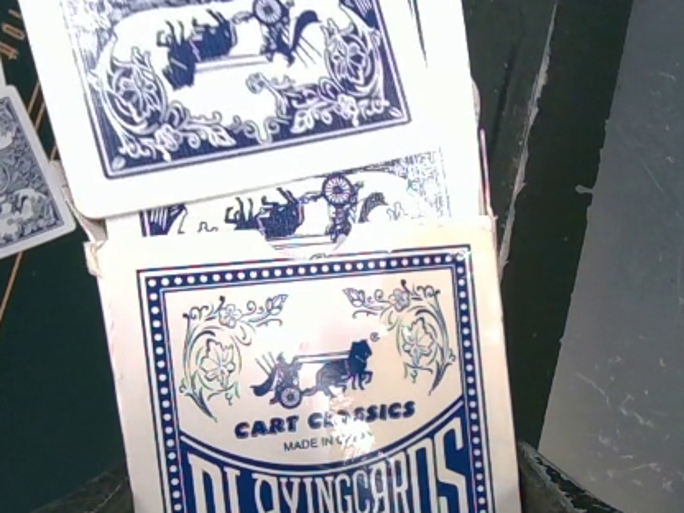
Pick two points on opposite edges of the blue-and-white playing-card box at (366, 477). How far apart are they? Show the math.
Real size ≈ 6.1 cm
Edge pixels: (134, 496), (515, 466)
Apparent size = √((515 − 134)² + (496 − 466)²) = 382 px
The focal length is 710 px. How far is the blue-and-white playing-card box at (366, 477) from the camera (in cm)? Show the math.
Distance from the camera = focal length × real size ÷ apparent size = 710 × 6.1 ÷ 382 = 11.3 cm
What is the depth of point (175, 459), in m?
0.11
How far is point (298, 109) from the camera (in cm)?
11.5
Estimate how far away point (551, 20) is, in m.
0.45
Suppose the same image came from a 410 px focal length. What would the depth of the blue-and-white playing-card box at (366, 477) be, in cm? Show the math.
Distance from the camera = focal length × real size ÷ apparent size = 410 × 6.1 ÷ 382 = 6.5 cm
